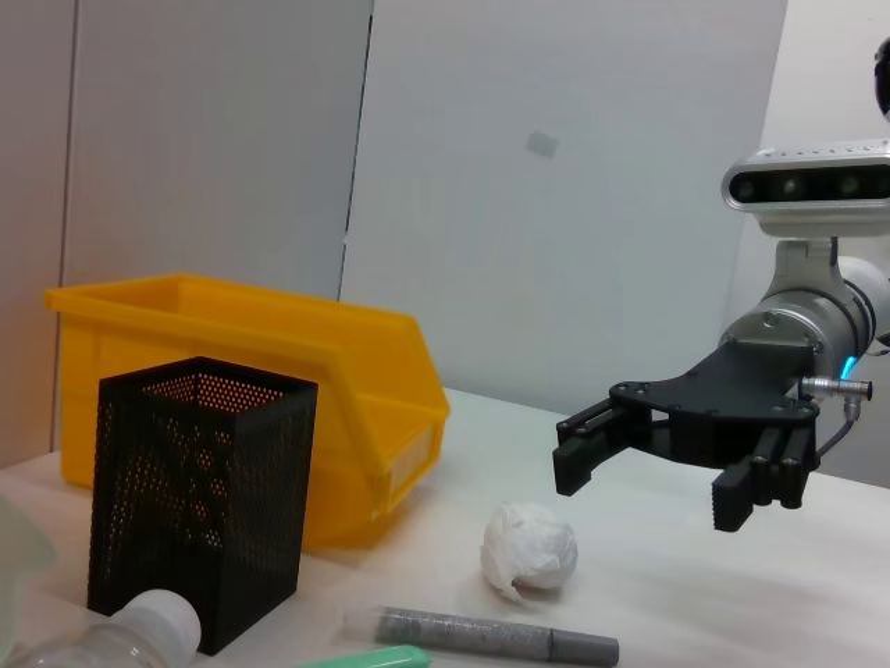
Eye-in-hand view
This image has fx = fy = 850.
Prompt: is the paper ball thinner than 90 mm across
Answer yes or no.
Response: yes

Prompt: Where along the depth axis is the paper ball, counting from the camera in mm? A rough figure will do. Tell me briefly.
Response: The camera is 445 mm from the paper ball.

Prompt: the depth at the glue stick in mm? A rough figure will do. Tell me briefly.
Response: Estimated at 398 mm.

